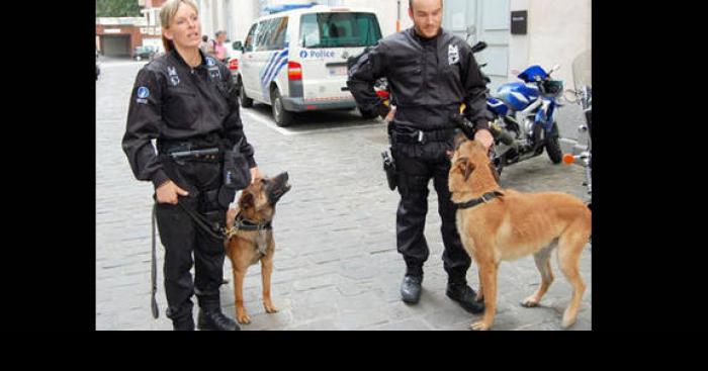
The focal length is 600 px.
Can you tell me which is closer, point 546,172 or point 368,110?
point 368,110

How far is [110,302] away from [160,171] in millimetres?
1580

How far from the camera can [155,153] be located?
2924 millimetres

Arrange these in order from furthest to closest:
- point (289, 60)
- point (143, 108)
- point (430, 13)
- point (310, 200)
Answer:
point (289, 60) → point (310, 200) → point (430, 13) → point (143, 108)

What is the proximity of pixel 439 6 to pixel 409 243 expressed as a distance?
1.49 m

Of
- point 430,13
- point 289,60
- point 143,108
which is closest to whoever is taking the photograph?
point 143,108

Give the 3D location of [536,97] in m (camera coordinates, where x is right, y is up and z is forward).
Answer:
(2.17, 1.04, 7.15)

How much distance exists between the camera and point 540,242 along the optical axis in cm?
334

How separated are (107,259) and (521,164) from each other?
17.5 ft

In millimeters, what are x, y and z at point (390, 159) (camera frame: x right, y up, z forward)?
(237, 169, 3865)

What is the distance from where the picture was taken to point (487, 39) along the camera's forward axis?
1045 centimetres

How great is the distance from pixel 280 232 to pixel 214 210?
2.26 metres

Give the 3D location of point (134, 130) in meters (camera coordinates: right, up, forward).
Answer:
(-1.04, 0.26, 2.86)

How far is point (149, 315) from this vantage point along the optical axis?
3.83m

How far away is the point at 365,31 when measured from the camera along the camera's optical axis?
36.5ft

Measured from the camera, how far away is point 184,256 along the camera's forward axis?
10.4 ft

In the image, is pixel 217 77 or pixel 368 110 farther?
pixel 368 110

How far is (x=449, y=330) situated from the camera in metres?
3.57

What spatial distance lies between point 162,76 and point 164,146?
358mm

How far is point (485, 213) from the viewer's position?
3295 millimetres

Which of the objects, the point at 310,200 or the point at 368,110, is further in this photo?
the point at 310,200

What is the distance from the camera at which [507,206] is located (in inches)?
131

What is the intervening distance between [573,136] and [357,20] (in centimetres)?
477
